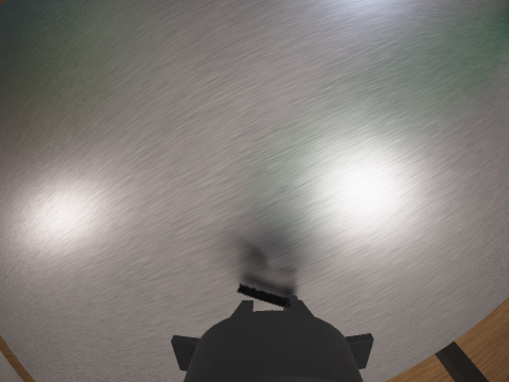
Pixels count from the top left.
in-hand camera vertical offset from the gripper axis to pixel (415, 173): Up 0.085 m.
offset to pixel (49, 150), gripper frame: Left 0.204 m, up 0.110 m, forward 0.023 m.
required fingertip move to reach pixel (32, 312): Left 0.326 m, down 0.094 m, forward 0.025 m.
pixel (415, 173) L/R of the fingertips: Right.
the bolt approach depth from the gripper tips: 0.010 m.
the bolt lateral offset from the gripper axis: Left 0.003 m.
